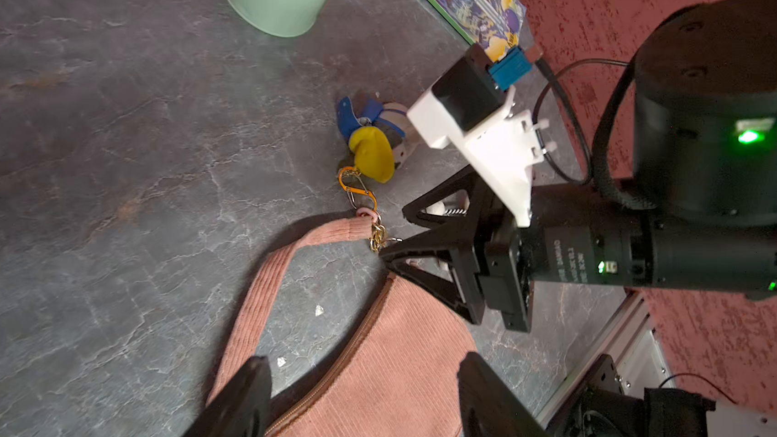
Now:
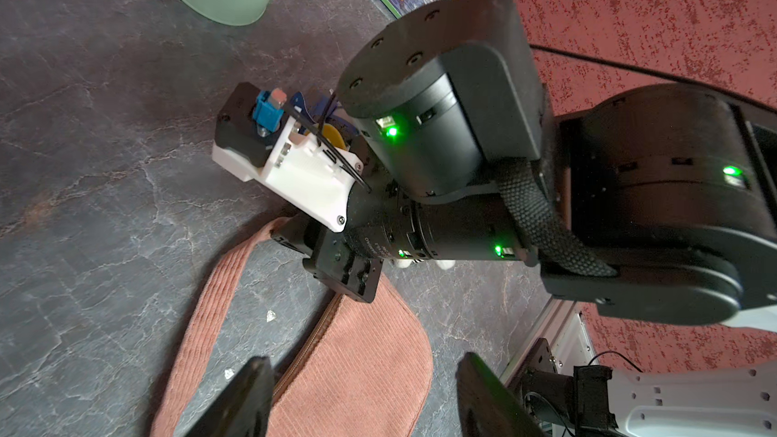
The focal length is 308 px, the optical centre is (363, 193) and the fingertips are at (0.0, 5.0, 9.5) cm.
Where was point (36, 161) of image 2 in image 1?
[126, 165]
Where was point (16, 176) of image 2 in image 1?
[111, 178]
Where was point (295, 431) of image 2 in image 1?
[341, 423]
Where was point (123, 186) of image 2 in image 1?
[192, 187]
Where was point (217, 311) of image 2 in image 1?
[263, 304]
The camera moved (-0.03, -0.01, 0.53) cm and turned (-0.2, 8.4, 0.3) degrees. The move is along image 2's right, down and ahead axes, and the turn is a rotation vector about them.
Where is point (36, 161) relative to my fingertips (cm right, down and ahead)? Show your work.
Same point in image 1: (126, 165)
Lens distortion: small
Corrected for the turn = (126, 165) rotated by (0.2, -8.4, -0.3) degrees = (44, 161)
Disparity in x = 44 - 36 = 8 px, too small to triangulate
Depth by eye ~ 19.6 cm
Right of the camera = (x - centre x) * depth / focal length = (36 - 363) * 19.6 / 308 = -20.8 cm
Down from the camera = (y - centre y) * depth / focal length = (161 - 193) * 19.6 / 308 = -2.0 cm
Offset = (right, down, depth) - fingertips = (-20.8, -2.0, 19.6) - (0.0, 5.0, 9.5) = (-20.8, -7.0, 10.1) cm
If I closed now, would that point be between the fingertips? no
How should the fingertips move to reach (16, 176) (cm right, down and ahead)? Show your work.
Same point in image 1: (111, 178)
Lens distortion: small
Corrected for the turn = (111, 178) rotated by (0.2, -8.4, -0.3) degrees = (24, 176)
Disparity in x = 24 - 16 = 8 px, too small to triangulate
Depth by eye ~ 18.9 cm
Right of the camera = (x - centre x) * depth / focal length = (16 - 363) * 18.9 / 308 = -21.3 cm
Down from the camera = (y - centre y) * depth / focal length = (176 - 193) * 18.9 / 308 = -1.0 cm
Offset = (right, down, depth) - fingertips = (-21.3, -1.0, 18.9) - (0.0, 5.0, 9.5) = (-21.3, -6.0, 9.4) cm
If I closed now, would that point be between the fingertips? no
